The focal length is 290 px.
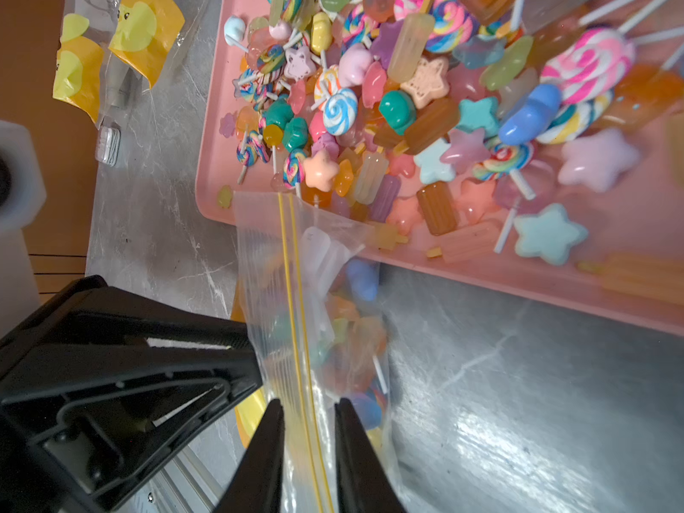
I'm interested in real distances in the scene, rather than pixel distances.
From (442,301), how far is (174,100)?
0.390m

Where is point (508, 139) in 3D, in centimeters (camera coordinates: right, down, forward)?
(7.0, -4.7, 13.3)

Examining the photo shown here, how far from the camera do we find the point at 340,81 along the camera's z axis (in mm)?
184

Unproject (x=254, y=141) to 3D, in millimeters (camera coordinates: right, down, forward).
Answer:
(-74, -89, 229)

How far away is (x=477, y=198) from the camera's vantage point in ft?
0.511

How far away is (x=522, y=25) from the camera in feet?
0.418

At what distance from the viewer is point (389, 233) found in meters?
0.180

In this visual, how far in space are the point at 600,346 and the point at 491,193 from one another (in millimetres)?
75

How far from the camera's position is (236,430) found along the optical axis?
10.04 inches

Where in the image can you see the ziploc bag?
(307, 310)

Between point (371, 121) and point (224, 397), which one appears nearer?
point (224, 397)

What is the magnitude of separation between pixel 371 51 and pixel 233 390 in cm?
17.8

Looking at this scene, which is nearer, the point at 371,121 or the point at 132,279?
the point at 371,121

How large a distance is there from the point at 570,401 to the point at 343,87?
0.194 m

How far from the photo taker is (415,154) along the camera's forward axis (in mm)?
162

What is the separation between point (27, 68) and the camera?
0.423 m

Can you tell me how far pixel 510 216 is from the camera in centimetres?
14.2

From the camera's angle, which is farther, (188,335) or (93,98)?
(93,98)
